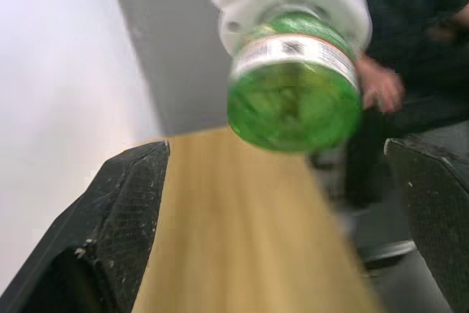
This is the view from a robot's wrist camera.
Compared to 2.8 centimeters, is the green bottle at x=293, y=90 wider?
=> Yes
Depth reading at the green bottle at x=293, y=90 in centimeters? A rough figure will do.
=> 10 centimeters
